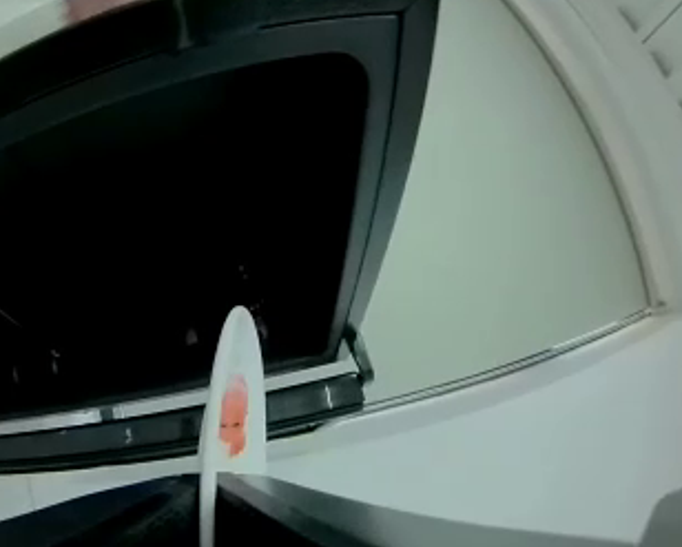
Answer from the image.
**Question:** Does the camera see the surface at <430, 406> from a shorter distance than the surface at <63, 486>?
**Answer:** nope

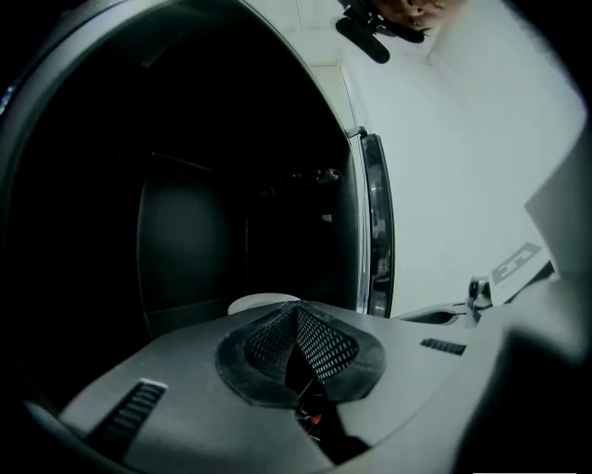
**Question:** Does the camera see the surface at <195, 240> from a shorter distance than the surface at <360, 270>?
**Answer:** nope

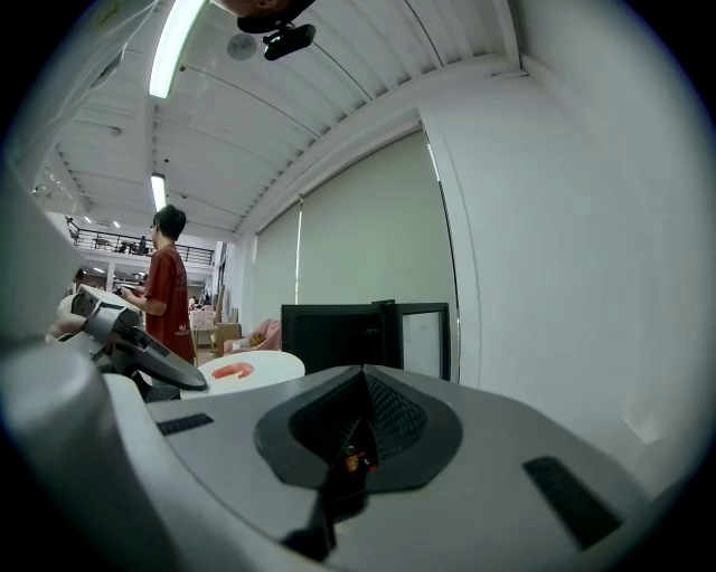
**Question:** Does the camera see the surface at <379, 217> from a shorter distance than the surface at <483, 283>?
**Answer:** nope

